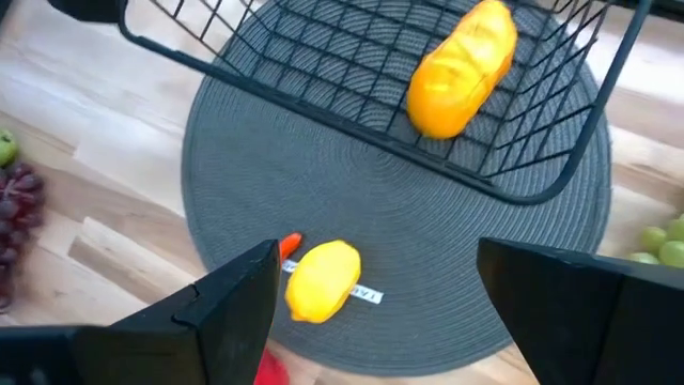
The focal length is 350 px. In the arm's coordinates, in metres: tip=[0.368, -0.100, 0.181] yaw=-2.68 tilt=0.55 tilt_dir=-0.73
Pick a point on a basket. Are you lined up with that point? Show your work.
Basket: at (324, 55)
Going straight down, the gripper lands at: (410, 247)
Error right in the picture ≈ -0.075 m
Error up in the picture ≈ 0.178 m
Picture right, in the arm's axes = (cos(yaw), sin(yaw)) = (cos(-2.68), sin(-2.68)) = (-0.895, -0.445)
Picture up, in the arm's axes = (-sin(yaw), cos(yaw)) = (0.445, -0.895)
Move = error right · picture right + error up · picture up = -0.075 · (-0.895, -0.445) + 0.178 · (0.445, -0.895) = (0.146, -0.126) m
New position = tip + move = (0.368, -0.100) + (0.146, -0.126) = (0.514, -0.226) m
Distance to move = √(0.146² + (-0.126)²) = 0.193 m
Lined up (within 0.02 m)? 0.193 ≥ 0.02, so no
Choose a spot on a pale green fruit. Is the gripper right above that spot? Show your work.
Pale green fruit: at (654, 235)
Going straight down, the gripper lands at: (410, 247)
Error right in the picture ≈ 0.173 m
Error up in the picture ≈ 0.009 m
Picture right, in the arm's axes = (cos(yaw), sin(yaw)) = (cos(-2.68), sin(-2.68)) = (-0.895, -0.445)
Picture up, in the arm's axes = (-sin(yaw), cos(yaw)) = (0.445, -0.895)
Move = error right · picture right + error up · picture up = 0.173 · (-0.895, -0.445) + 0.009 · (0.445, -0.895) = (-0.151, -0.085) m
New position = tip + move = (0.368, -0.100) + (-0.151, -0.085) = (0.217, -0.185) m
Distance to move = √((-0.151)² + (-0.085)²) = 0.173 m
Lined up (within 0.02 m)? 0.173 ≥ 0.02, so no
